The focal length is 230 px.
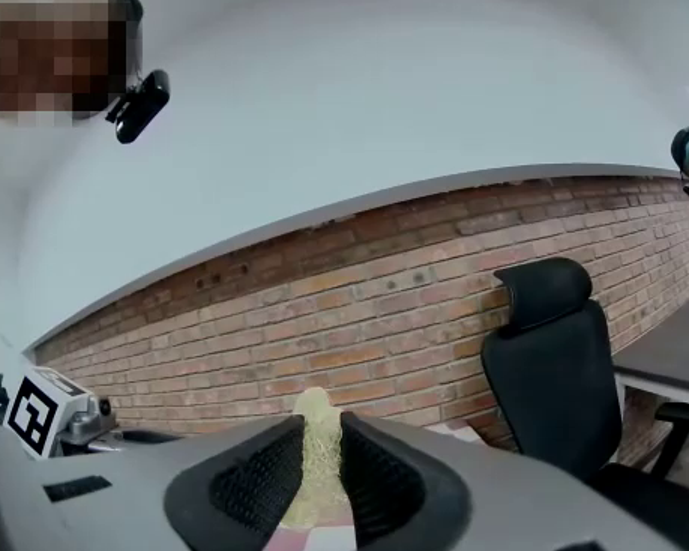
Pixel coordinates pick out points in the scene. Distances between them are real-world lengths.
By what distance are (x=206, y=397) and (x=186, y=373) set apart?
0.125 m

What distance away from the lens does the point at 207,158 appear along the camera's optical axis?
0.665 metres

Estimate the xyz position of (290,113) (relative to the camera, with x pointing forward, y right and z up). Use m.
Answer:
(0.665, -0.166, 0.541)

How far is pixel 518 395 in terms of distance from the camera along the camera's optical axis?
426 millimetres

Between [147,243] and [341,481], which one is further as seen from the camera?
[147,243]

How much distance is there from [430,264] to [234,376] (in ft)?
2.435

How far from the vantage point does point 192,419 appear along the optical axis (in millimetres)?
659

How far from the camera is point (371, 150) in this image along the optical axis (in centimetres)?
61.9

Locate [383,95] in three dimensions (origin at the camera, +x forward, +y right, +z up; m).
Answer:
(0.653, 0.136, 0.591)

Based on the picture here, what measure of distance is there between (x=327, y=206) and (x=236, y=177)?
31.3cm

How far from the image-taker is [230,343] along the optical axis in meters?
0.700

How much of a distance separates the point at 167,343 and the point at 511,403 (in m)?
1.149

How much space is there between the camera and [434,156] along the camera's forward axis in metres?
0.599

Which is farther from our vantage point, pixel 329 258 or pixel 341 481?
pixel 329 258

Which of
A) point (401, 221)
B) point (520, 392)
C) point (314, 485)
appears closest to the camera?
point (314, 485)

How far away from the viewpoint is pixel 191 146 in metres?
0.680

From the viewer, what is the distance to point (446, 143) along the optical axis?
0.603 metres

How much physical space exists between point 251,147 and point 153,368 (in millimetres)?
949

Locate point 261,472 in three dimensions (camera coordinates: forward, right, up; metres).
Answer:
(0.060, -0.028, -0.069)

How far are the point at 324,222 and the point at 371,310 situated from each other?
317mm

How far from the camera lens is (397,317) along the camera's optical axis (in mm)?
664

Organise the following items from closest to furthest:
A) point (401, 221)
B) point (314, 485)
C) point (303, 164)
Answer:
point (314, 485), point (303, 164), point (401, 221)

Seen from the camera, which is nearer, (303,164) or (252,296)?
(303,164)
